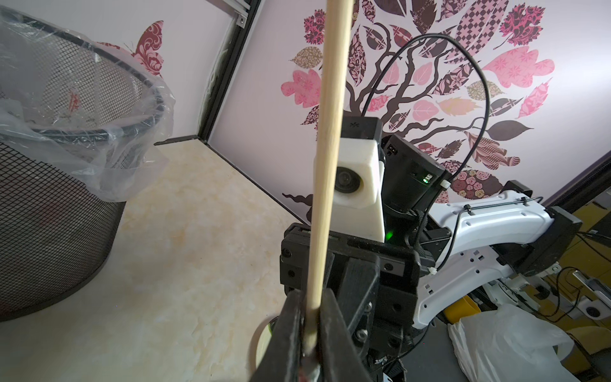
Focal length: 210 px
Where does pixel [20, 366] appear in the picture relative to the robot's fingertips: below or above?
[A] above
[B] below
[B] below
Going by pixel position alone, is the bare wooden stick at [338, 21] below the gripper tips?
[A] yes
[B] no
[B] no
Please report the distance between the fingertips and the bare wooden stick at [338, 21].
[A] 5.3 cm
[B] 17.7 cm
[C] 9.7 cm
[C] 9.7 cm
